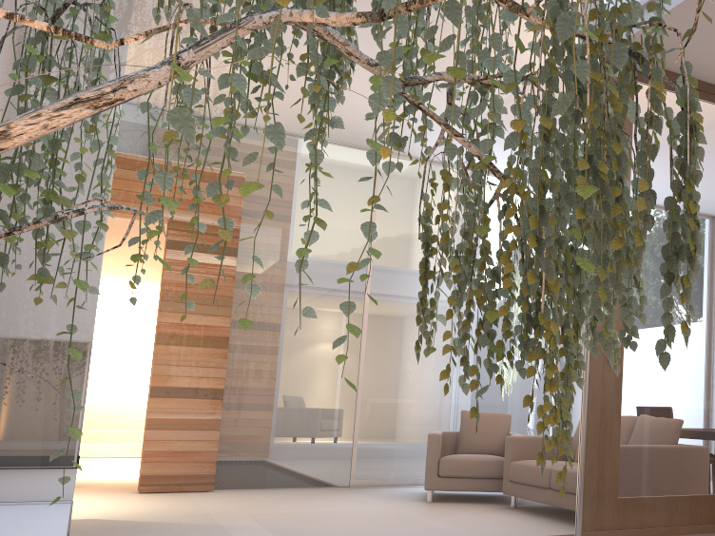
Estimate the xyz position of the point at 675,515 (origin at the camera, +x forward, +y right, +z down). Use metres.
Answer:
(3.77, 1.60, 1.26)

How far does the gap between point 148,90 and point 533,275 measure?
20.4 inches

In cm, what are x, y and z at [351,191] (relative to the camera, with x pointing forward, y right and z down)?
(354, -3, -32)

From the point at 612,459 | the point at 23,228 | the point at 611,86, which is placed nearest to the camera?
the point at 611,86

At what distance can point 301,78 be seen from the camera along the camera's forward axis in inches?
140

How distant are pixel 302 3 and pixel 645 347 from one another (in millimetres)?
2686

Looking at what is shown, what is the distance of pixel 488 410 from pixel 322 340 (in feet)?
2.65

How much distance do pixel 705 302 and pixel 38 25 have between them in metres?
3.74

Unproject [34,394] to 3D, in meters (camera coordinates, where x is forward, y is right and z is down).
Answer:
(3.13, -1.07, 0.45)

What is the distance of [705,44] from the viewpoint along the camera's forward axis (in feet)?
12.4

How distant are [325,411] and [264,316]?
0.46 meters

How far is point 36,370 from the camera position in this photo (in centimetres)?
314

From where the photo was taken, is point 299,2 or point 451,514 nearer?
point 299,2

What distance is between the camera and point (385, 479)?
341 cm

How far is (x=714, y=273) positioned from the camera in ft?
13.3

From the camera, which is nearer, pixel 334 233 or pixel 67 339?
pixel 67 339

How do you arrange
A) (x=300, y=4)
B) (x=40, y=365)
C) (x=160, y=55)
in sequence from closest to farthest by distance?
(x=300, y=4) < (x=40, y=365) < (x=160, y=55)

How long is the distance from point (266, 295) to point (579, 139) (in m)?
2.26

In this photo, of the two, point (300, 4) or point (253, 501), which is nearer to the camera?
point (300, 4)

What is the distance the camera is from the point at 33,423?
3.11 meters

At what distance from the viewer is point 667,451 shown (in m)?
3.82

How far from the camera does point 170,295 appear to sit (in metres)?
3.29

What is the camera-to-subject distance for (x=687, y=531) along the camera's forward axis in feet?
12.4
